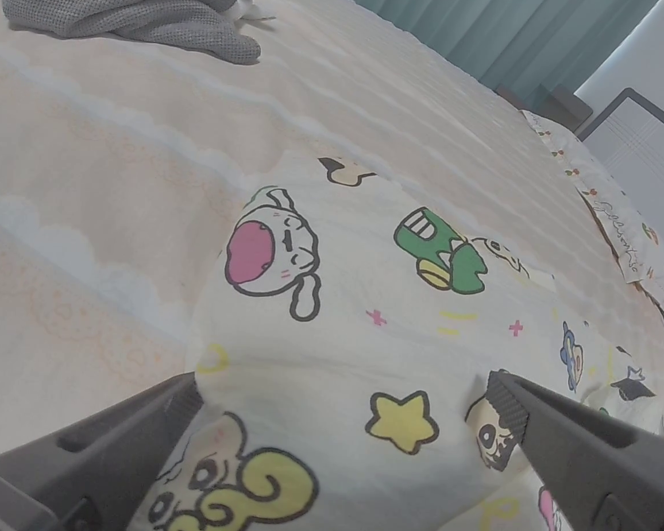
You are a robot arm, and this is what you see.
The camera is separated from the spot at pixel (525, 168) by 18.1 inches.
The spot at pixel (548, 169) is at a depth of 23.0 inches.
Relative to the camera, the spot at pixel (367, 365) sits at a depth of 3.6 inches.
The spot at pixel (525, 168) and the spot at pixel (204, 67) are 20.8 inches apart.
The spot at pixel (471, 277) appears at a camera distance of 5.0 inches.
The distance between the lens and the spot at pixel (136, 75) is 5.9 inches.
Seen from the camera, the spot at pixel (447, 361) lies at a depth of 4.1 inches.
The depth of the spot at pixel (204, 67) is 7.3 inches.
